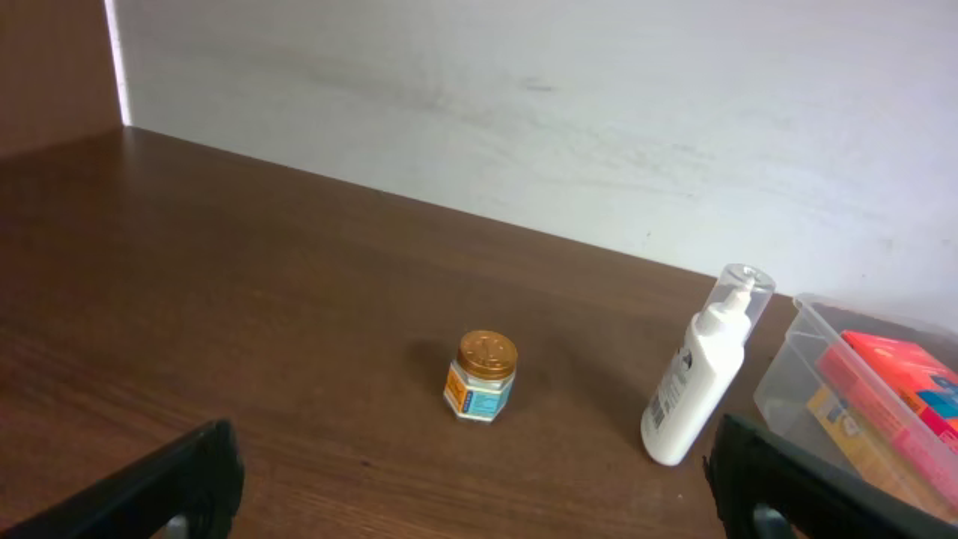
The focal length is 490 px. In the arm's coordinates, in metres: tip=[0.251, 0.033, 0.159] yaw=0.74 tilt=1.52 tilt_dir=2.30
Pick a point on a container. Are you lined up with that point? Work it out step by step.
Container: pixel (830, 406)
Where the gripper would land if it went straight down: below the image
Error right in the image ≈ 0.269 m
Error up in the image ≈ 0.178 m
Image right, in the arm's axes = (cos(yaw), sin(yaw)) = (cos(0.74), sin(0.74)) = (0.738, 0.674)
Image up, in the arm's axes = (-sin(yaw), cos(yaw)) = (-0.674, 0.738)
Move = error right × image right + error up × image up = 0.269 × (0.738, 0.674) + 0.178 × (-0.674, 0.738) = (0.079, 0.313) m
New position = tip + move = (0.251, 0.033) + (0.079, 0.313) = (0.330, 0.346) m
Distance to move = √(0.079² + 0.313²) = 0.323 m
Lined up (within 0.02 m)? 0.323 ≥ 0.02, so no
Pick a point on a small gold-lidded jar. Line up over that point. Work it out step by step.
Small gold-lidded jar: pixel (481, 376)
Where the gripper would land if it went straight down: below the image
Error right in the image ≈ 0.027 m
Error up in the image ≈ 0.165 m
Image right, in the arm's axes = (cos(yaw), sin(yaw)) = (cos(0.74), sin(0.74)) = (0.738, 0.674)
Image up, in the arm's axes = (-sin(yaw), cos(yaw)) = (-0.674, 0.738)
Move = error right × image right + error up × image up = 0.027 × (0.738, 0.674) + 0.165 × (-0.674, 0.738) = (-0.091, 0.140) m
New position = tip + move = (0.251, 0.033) + (-0.091, 0.140) = (0.160, 0.173) m
Distance to move = √((-0.091)² + 0.140²) = 0.167 m
Lined up before moving (within 0.02 m)? 0.167 ≥ 0.02, so no
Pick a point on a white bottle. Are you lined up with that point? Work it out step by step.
White bottle: pixel (707, 361)
Where the gripper would land if it went straight down: below the image
Error right in the image ≈ 0.151 m
Error up in the image ≈ 0.153 m
Image right, in the arm's axes = (cos(yaw), sin(yaw)) = (cos(0.74), sin(0.74)) = (0.738, 0.674)
Image up, in the arm's axes = (-sin(yaw), cos(yaw)) = (-0.674, 0.738)
Move = error right × image right + error up × image up = 0.151 × (0.738, 0.674) + 0.153 × (-0.674, 0.738) = (0.008, 0.215) m
New position = tip + move = (0.251, 0.033) + (0.008, 0.215) = (0.259, 0.248) m
Distance to move = √(0.008² + 0.215²) = 0.215 m
Lined up (within 0.02 m)? 0.215 ≥ 0.02, so no
